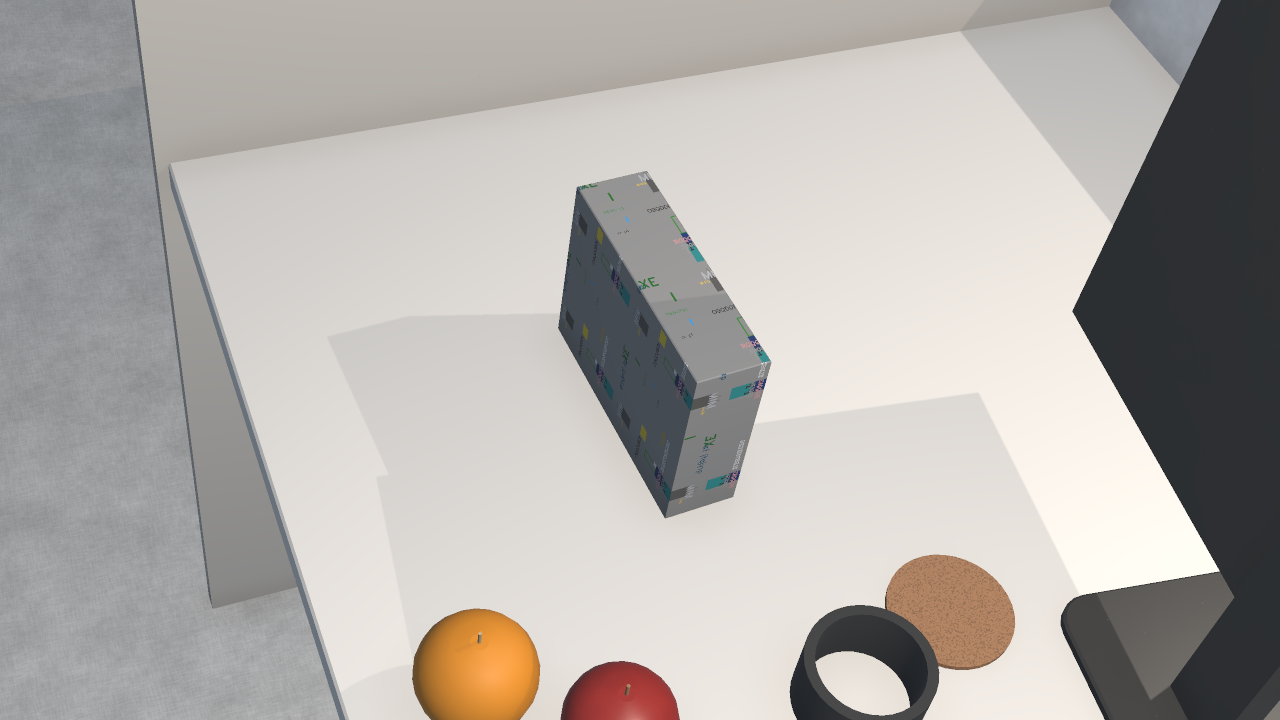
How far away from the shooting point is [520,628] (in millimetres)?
1058

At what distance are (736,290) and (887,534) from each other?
10.17 inches

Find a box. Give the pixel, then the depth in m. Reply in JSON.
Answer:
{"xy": [660, 343], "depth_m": 1.129}

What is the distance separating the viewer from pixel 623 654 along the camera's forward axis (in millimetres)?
1127

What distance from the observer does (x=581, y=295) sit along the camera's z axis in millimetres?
1246

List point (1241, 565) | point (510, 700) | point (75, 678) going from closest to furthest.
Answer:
point (510, 700) → point (1241, 565) → point (75, 678)

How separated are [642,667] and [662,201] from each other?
13.54 inches

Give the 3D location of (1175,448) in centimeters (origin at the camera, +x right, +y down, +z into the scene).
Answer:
(37.7, 6.2, 116.1)

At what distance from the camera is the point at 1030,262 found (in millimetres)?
1434

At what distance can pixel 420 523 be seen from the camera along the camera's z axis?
46.31 inches

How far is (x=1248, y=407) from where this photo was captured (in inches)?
42.32

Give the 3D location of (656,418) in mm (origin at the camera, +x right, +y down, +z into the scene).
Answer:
(12, 42, 1170)

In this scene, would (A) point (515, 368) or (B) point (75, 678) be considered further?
(B) point (75, 678)

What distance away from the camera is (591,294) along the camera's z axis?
4.023ft

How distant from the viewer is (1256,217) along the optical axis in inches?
41.11

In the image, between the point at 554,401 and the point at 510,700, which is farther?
the point at 554,401

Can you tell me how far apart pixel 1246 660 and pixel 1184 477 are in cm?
14.4

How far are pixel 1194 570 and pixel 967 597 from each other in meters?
0.186
